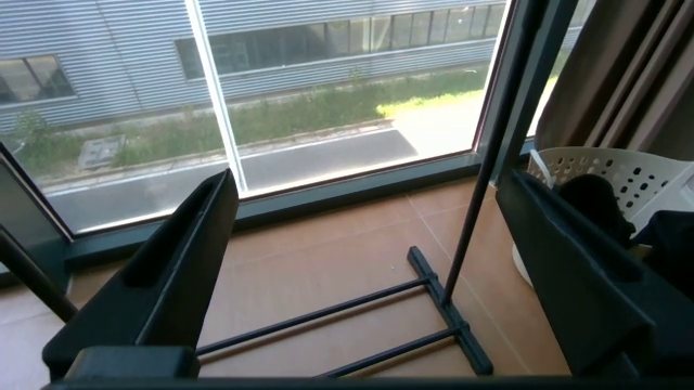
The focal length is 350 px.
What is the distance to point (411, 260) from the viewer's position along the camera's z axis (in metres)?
0.68

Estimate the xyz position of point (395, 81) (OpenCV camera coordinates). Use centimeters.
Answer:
(11.5, -26.7, 81.9)

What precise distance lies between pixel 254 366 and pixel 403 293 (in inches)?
11.02

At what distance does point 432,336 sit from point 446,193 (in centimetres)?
36.3

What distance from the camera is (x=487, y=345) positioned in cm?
57.8

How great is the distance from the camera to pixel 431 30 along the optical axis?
78.2 centimetres

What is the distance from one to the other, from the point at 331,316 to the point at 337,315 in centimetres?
1.1

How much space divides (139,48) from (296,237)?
449 mm

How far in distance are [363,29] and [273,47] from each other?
195 mm

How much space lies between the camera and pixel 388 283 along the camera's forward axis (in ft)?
2.15

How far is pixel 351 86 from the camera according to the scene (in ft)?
2.51

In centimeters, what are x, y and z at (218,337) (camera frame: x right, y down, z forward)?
(-20.8, 23.0, 57.5)

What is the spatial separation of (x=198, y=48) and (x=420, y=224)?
55.2cm

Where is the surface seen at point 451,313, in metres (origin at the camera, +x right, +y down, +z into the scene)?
(0.179, 0.197, 0.595)

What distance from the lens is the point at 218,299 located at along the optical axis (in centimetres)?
62.1

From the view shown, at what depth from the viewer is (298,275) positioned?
66.4 cm

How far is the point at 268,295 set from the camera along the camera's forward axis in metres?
0.63

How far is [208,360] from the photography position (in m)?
0.55
